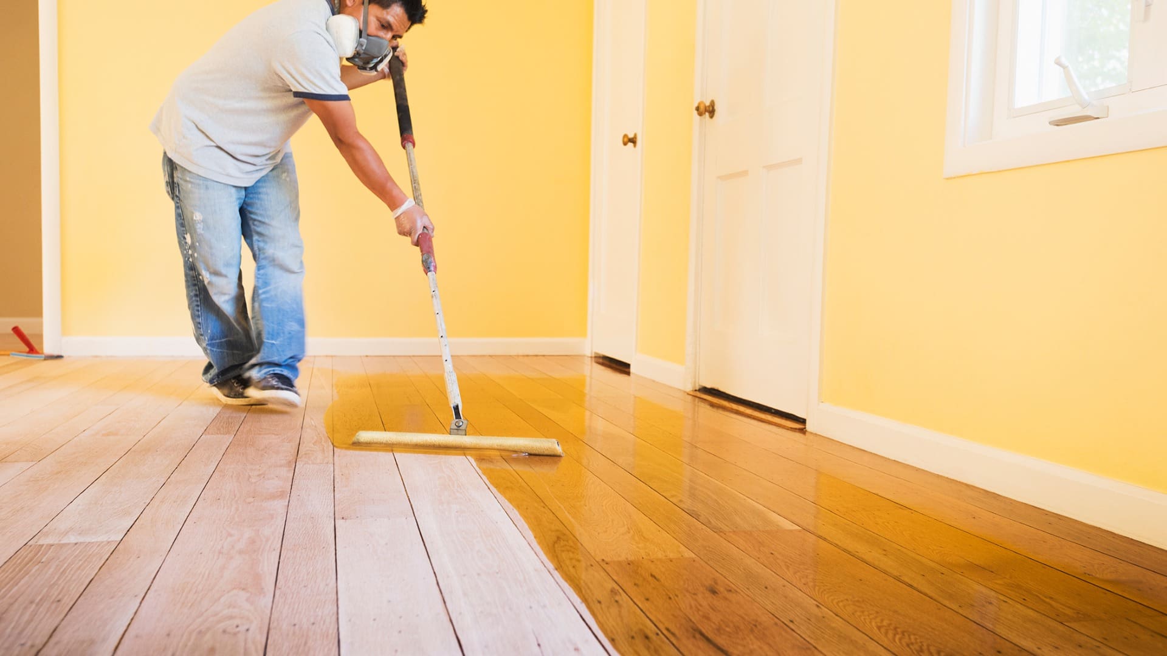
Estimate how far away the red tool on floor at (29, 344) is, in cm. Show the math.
Opposite edges: (12, 327), (61, 358)
Real size ~ 25.7 cm
Apparent size = sqrt((61 - 12)**2 + (358 - 327)**2) = 58 px
Focal length ~ 850 px
Depth = focal length * real size / apparent size = 850 * 25.7 / 58 = 376.6 cm
